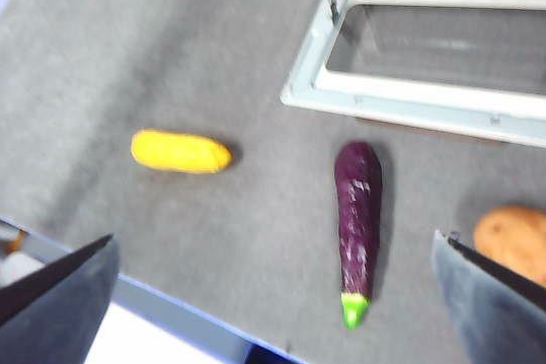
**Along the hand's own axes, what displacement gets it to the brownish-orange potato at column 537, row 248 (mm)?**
178 mm right, 103 mm down, 160 mm forward

